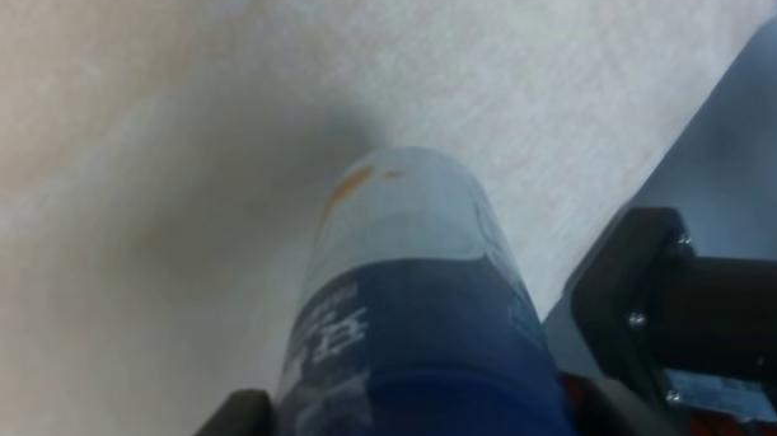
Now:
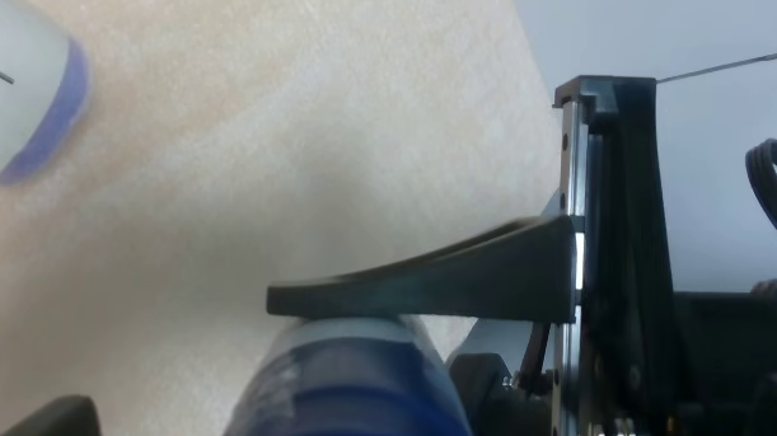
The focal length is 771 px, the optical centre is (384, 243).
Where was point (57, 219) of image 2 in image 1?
[236, 34]
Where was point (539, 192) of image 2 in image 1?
[733, 37]
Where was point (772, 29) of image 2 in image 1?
out of view
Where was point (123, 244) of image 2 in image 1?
[299, 66]
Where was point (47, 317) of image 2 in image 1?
[228, 134]
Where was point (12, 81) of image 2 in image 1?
out of view
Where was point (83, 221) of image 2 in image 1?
[260, 38]
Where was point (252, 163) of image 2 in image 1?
out of view
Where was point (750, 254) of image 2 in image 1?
out of view
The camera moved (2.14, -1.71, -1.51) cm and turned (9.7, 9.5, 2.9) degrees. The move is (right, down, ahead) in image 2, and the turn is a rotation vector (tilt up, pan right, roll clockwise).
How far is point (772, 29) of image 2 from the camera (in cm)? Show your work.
Match in image 1: out of view, so can't triangulate
Depth by eye ≈ 48.1 cm
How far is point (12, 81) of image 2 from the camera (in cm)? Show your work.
Match in image 1: out of view, so can't triangulate
Depth by eye ≈ 26.7 cm
